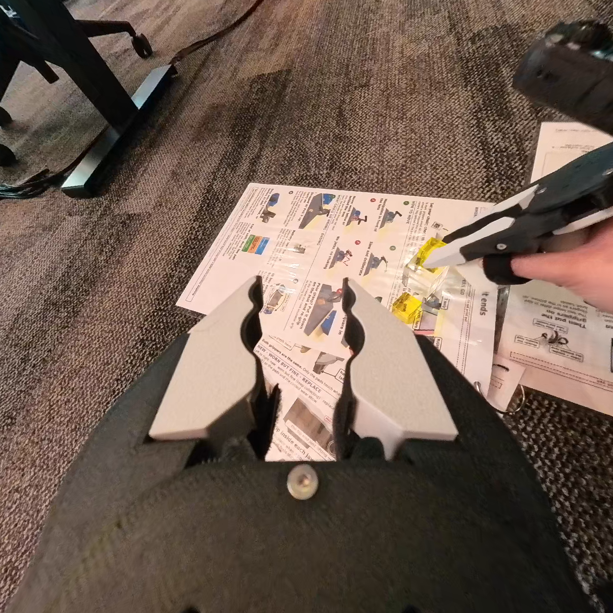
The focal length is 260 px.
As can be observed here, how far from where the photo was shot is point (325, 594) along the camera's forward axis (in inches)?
1.49

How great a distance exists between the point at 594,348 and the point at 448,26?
78.7 cm

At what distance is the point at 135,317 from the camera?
42.3cm

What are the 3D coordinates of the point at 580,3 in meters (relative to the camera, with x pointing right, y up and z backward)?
(0.566, 0.625, -0.531)

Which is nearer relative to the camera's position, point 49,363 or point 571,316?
point 571,316

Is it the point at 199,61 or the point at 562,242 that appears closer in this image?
the point at 562,242

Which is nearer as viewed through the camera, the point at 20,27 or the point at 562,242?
the point at 562,242

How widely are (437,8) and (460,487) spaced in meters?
1.054

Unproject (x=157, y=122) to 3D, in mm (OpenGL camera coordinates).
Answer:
(-423, 522, -729)

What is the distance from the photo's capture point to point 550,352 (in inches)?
10.63

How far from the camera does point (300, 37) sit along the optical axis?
0.768 metres

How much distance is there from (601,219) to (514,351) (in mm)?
169

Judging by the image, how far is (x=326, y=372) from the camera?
0.316 metres

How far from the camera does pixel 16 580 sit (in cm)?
28.9

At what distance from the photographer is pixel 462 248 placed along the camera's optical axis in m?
0.225

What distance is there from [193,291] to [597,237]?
1.483 ft

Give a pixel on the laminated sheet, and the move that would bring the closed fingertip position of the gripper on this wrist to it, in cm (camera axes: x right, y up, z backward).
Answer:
(331, 232), offset (4.0, 10.3, -25.9)

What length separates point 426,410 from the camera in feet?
0.222
